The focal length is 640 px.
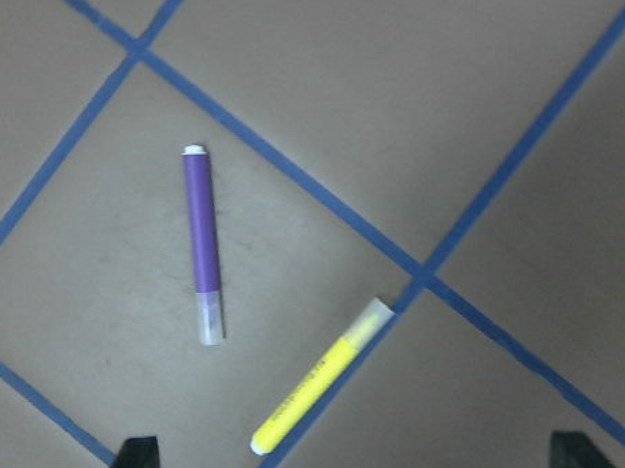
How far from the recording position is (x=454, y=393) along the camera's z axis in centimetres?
43.4

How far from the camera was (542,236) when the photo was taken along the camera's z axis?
0.42m

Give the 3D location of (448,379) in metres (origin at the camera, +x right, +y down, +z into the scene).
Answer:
(0.092, 0.099, 0.434)

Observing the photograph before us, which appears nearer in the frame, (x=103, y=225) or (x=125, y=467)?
(x=125, y=467)

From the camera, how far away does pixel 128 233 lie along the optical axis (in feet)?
1.43

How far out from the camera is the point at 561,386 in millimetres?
431

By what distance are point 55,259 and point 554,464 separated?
37.6 cm

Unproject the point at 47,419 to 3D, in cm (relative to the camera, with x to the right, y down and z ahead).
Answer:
(-18.6, 13.0, 44.5)

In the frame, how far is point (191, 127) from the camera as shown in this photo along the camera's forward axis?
429 millimetres

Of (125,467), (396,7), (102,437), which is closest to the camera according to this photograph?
(125,467)

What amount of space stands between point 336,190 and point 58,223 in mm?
193

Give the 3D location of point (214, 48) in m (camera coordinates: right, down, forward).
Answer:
(-0.066, -0.125, 0.425)

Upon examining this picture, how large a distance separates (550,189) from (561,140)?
33 millimetres

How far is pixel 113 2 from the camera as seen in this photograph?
425 mm

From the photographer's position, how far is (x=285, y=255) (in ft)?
1.42

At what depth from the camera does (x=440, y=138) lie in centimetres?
42.3

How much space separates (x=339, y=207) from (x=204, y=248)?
9.4 cm

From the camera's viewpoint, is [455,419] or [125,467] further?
[455,419]

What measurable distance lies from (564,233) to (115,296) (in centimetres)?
30.6

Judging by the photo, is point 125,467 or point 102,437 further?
point 102,437

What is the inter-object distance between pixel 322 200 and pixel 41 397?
0.24 meters

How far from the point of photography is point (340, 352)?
424 millimetres

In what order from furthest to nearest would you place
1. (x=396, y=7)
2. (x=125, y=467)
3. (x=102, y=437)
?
(x=102, y=437) > (x=396, y=7) > (x=125, y=467)
